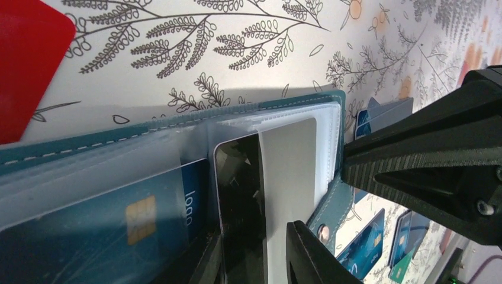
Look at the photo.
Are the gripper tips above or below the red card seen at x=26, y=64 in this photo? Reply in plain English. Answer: In the photo, the gripper tips are below the red card seen at x=26, y=64.
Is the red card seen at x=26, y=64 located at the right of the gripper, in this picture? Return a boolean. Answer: false
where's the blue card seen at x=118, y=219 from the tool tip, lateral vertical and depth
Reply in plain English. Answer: 36 millimetres left, 26 millimetres up and 22 millimetres back in the hand's frame.
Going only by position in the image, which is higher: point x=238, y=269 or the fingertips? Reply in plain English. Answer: The fingertips are higher in the image.
